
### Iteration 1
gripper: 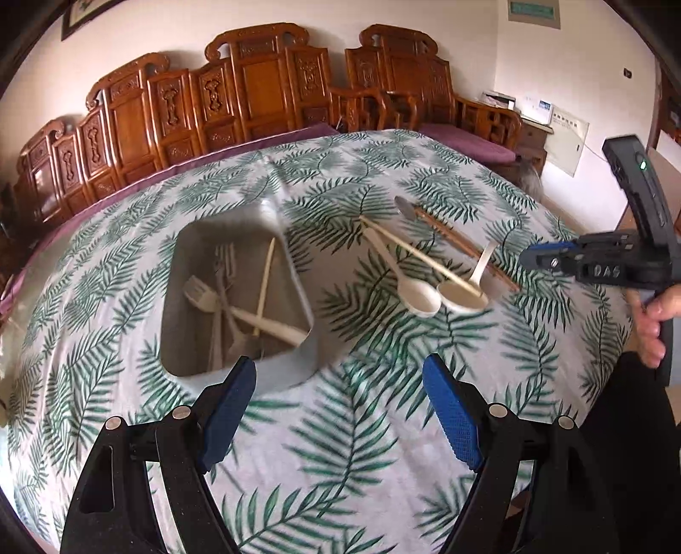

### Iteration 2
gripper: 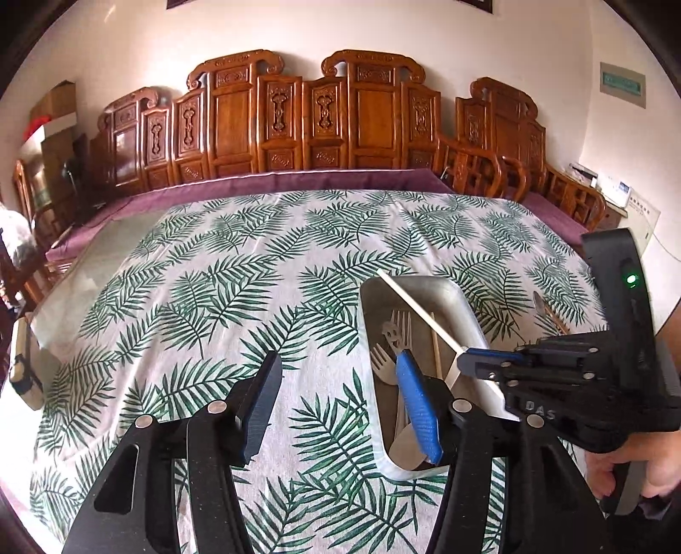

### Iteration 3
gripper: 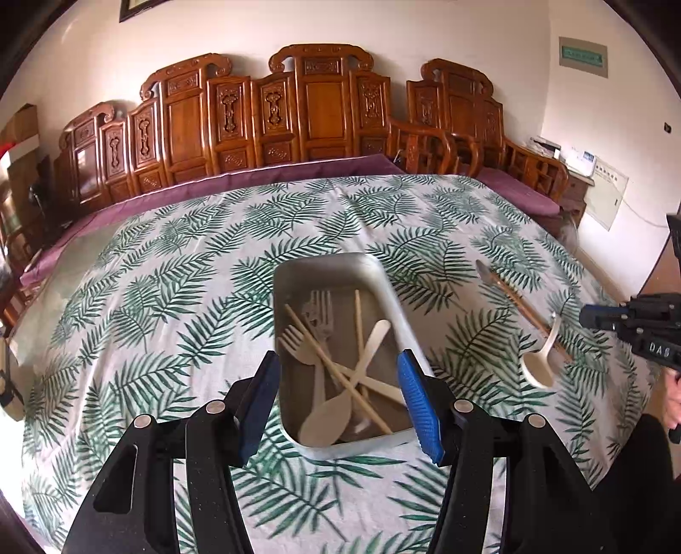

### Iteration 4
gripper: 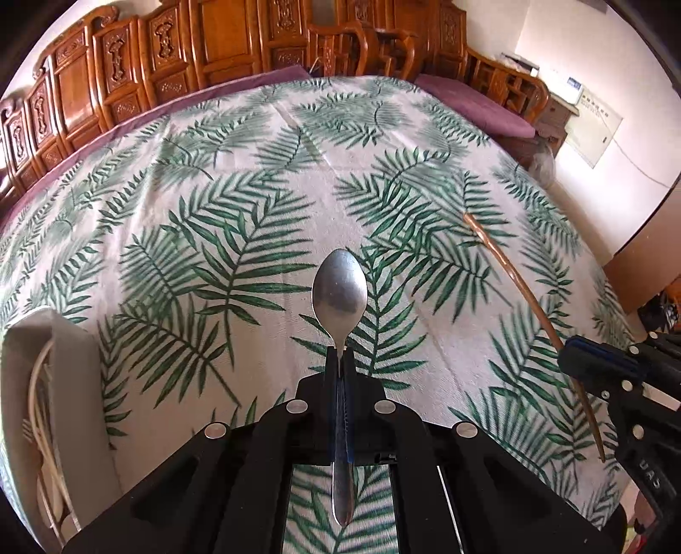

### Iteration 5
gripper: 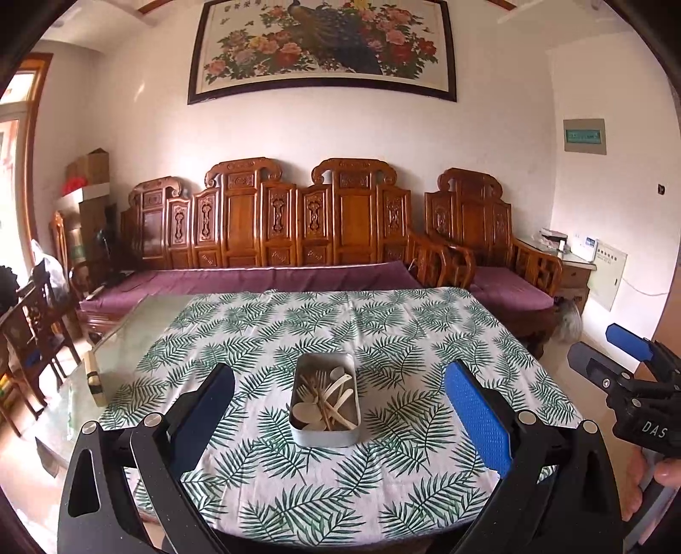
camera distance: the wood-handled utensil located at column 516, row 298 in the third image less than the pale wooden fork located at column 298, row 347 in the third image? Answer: No.
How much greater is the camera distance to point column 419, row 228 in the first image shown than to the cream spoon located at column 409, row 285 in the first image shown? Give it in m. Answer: 0.075 m.
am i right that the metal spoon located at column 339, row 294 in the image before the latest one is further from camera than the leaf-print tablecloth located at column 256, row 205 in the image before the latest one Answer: No.
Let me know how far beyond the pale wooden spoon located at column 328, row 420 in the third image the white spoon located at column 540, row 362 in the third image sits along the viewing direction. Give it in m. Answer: 0.039 m.
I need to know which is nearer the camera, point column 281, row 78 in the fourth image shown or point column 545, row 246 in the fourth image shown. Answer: Point column 545, row 246 in the fourth image shown.
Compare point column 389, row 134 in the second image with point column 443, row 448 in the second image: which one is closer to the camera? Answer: Point column 443, row 448 in the second image.
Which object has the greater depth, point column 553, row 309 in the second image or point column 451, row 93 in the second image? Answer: Point column 451, row 93 in the second image.
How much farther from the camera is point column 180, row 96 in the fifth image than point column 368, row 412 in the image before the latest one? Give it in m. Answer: 1.109 m.
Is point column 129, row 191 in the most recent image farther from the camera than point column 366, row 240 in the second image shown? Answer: Yes.
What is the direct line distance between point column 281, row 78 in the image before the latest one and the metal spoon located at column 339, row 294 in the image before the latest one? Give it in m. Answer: 0.954 m.
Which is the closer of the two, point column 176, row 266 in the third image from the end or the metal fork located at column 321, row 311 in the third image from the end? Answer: The metal fork located at column 321, row 311 in the third image from the end.
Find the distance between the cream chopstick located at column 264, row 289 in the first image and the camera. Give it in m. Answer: 0.264 m.
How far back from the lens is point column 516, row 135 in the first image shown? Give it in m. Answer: 0.943 m.
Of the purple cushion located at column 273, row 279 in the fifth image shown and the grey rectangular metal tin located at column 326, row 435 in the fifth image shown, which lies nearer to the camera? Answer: The grey rectangular metal tin.
